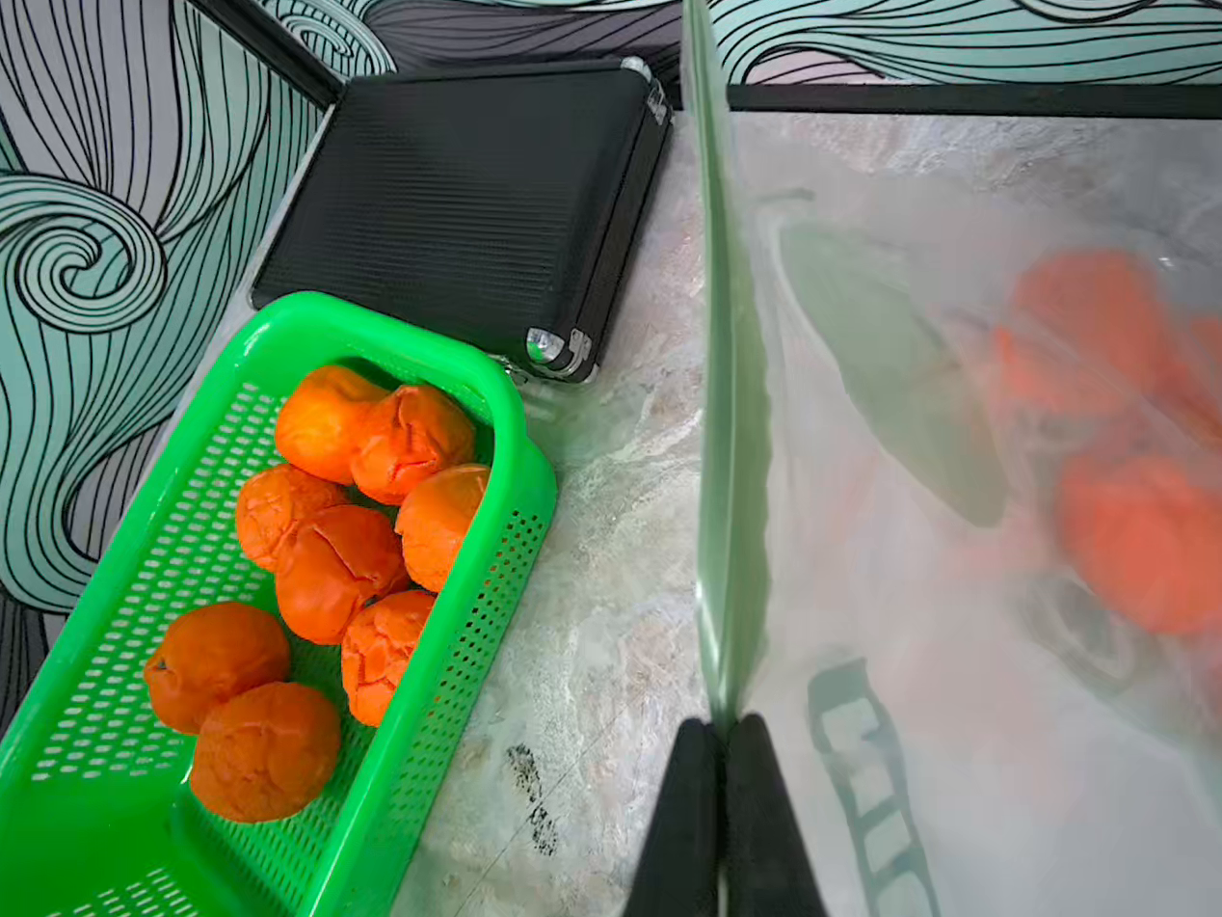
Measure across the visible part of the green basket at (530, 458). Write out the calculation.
Physical span ≈ 24.0 cm
Edge pixels: (79, 602), (456, 750)
Span in the image = √((456 - 79)² + (750 - 602)²) = 405 px
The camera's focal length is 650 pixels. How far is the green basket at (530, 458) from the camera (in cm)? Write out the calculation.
Distance from the camera = focal length × physical span / span in the image = 650 × 24.0 / 405 = 38.5 cm
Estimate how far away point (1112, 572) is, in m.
0.295
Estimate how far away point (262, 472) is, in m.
0.420
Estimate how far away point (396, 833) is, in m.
0.335
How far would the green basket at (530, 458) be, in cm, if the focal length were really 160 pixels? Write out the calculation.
Distance from the camera = focal length × physical span / span in the image = 160 × 24.0 / 405 = 9.5 cm
